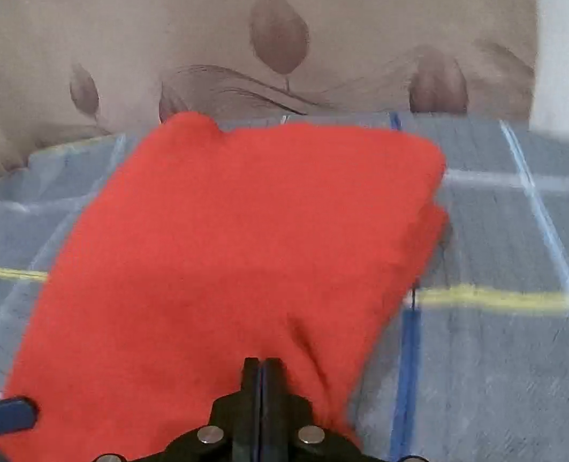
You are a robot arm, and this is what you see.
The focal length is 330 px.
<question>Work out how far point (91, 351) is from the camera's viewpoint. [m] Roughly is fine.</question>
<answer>0.12 metres</answer>
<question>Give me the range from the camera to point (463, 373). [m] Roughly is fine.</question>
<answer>0.12 metres</answer>
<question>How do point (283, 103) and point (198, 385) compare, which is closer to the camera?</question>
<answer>Point (198, 385)</answer>
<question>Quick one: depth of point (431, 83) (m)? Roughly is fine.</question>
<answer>0.28 metres</answer>
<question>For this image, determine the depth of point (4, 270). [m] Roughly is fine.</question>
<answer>0.26 metres</answer>
